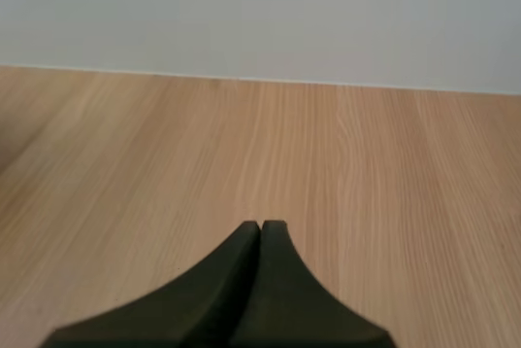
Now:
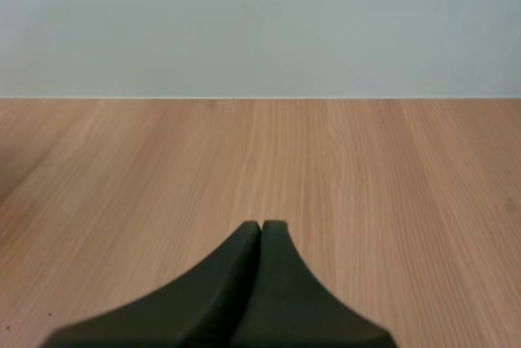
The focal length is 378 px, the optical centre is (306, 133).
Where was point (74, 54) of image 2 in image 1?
[71, 23]
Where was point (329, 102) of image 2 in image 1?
[339, 89]
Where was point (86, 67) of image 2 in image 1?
[85, 37]
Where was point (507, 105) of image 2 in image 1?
out of view
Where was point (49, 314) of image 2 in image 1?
[39, 309]
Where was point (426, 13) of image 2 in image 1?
[451, 1]
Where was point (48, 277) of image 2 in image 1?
[38, 268]
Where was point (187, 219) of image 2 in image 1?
[186, 212]
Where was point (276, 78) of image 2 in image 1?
[286, 60]
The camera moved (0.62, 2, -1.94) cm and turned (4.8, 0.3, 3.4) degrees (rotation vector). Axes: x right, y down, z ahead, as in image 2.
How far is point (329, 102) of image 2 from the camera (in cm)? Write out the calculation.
In image 1: (339, 89)
Lens distortion: small
Without the rotation = (339, 89) rotated by (-4.8, -0.3, -3.4) degrees = (335, 119)
Parallax in y = 119 - 102 = 17 px
Pixels from centre = 119 - 133 = -14 px
Depth = (focal length × move down - pixels from centre × move ahead) / parallax = (378 × 2 - (-14) × (-1.94)) / 17 = (756 - 27.16) / 17 = 728.84 / 17 = 42.9 cm
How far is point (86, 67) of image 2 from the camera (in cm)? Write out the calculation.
In image 1: (85, 37)
Lens distortion: small
Without the rotation = (85, 37) rotated by (-4.8, -0.3, -3.4) degrees = (82, 83)
Parallax in y = 83 - 67 = 16 px
Pixels from centre = 83 - 133 = -50 px
Depth = (focal length × move down - pixels from centre × move ahead) / parallax = (378 × 2 - (-50) × (-1.94)) / 16 = (756 - 97) / 16 = 659 / 16 = 41.2 cm
